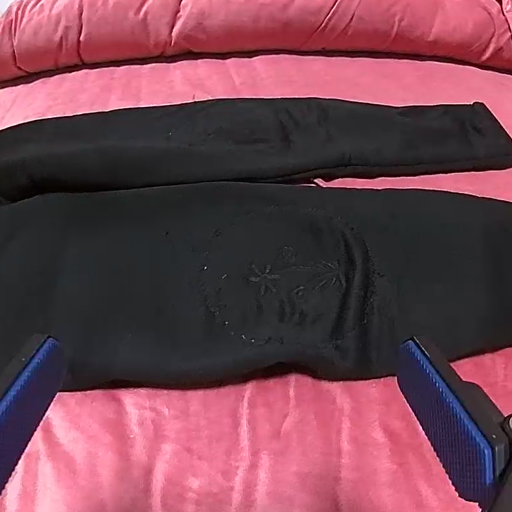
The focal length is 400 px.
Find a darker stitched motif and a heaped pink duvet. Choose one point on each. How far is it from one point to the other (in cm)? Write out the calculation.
Darker stitched motif: at (298, 280), depth ≈ 30.0 cm
Heaped pink duvet: at (266, 8), depth ≈ 61.6 cm
Difference across the image ≈ 40.9 cm
Depth difference = 61.6 − 30.0 = 31.6 cm
Distance = √(difference across the image² + depth difference²) = √(40.9² + 31.6²) = 51.7 cm
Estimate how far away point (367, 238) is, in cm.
32.3
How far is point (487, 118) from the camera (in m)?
0.461
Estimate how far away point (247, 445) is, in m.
0.220
